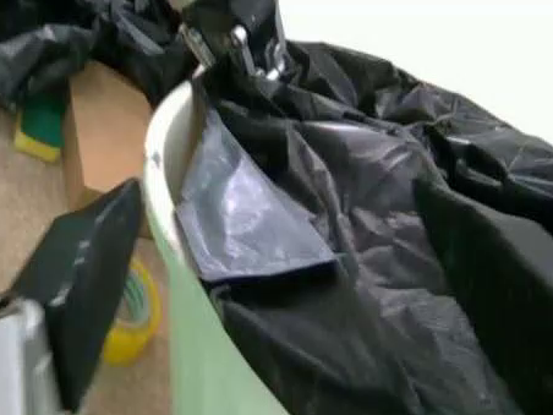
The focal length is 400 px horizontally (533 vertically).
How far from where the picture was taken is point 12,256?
0.49 meters

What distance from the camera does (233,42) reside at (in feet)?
0.80

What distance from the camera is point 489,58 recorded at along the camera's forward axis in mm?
492

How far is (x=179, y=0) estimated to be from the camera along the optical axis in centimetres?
25.4

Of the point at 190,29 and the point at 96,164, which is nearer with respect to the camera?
the point at 190,29

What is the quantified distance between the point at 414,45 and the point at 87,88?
550mm

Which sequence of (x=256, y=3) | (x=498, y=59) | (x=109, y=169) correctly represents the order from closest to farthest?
(x=256, y=3), (x=498, y=59), (x=109, y=169)

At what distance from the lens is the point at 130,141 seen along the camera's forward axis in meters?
0.71

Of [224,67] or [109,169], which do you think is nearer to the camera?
[224,67]

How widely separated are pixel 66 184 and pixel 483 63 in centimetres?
60.7

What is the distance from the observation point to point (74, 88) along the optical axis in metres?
0.66

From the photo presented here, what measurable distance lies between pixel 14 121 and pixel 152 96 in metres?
0.30

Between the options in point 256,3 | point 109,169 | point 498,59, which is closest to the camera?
point 256,3

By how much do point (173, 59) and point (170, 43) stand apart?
0.086ft

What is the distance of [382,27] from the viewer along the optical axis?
594 millimetres

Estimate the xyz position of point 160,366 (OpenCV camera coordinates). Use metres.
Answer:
(-0.177, 0.181, 0.591)

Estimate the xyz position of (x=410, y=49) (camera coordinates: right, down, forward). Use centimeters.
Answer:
(18.2, -16.3, 56.0)

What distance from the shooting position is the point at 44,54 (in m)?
0.58

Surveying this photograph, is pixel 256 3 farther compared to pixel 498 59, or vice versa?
pixel 498 59

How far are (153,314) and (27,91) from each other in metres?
0.32

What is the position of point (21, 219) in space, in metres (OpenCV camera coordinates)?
(-0.362, 0.013, 0.526)

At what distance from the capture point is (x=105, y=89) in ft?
2.41

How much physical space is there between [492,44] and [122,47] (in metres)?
0.64
